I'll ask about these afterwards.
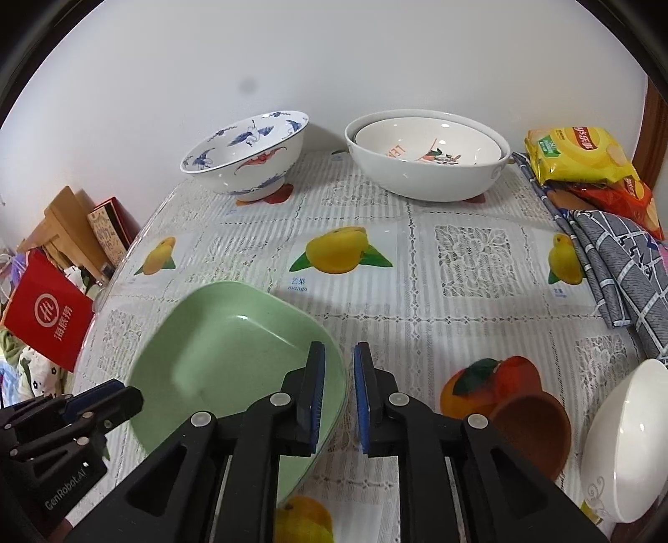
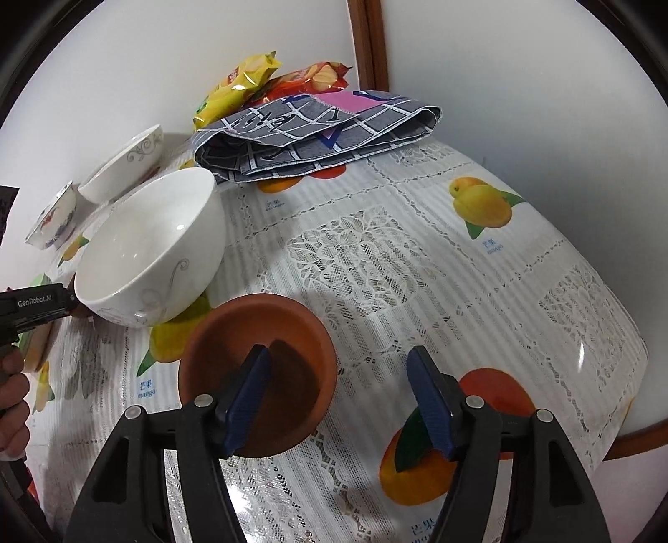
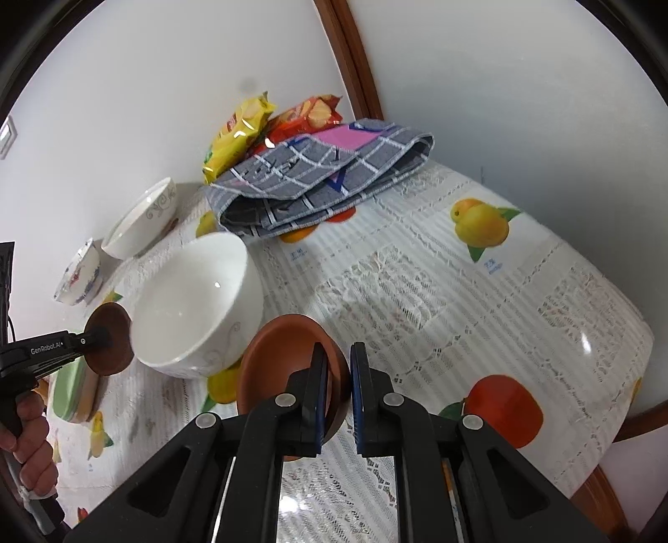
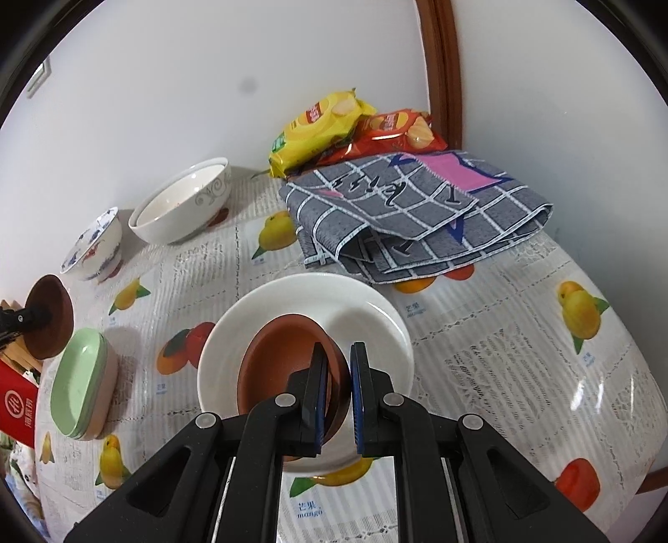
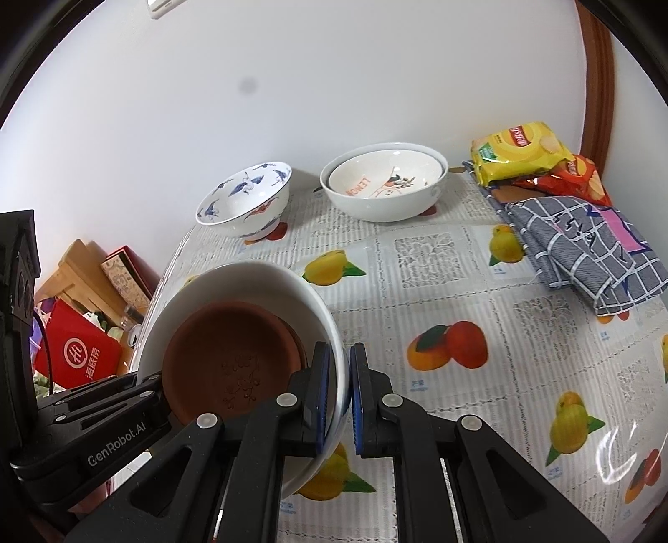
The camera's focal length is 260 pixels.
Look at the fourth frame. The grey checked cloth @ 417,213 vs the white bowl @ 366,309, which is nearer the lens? white bowl
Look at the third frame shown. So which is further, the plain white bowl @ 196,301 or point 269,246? point 269,246
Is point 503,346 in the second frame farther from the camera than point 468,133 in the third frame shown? No
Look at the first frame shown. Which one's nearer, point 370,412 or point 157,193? point 370,412
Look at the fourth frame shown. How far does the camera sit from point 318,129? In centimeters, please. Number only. 32.5
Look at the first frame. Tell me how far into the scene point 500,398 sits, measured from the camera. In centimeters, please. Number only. 14.0
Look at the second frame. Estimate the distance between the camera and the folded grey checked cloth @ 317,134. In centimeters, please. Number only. 23.2
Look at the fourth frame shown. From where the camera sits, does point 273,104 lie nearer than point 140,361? No
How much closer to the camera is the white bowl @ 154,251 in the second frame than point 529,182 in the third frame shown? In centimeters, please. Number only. 10.4
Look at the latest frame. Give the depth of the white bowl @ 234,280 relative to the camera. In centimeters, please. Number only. 13.6
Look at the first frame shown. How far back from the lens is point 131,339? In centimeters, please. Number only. 20.9
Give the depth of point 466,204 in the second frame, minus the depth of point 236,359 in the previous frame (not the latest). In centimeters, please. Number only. 2.9
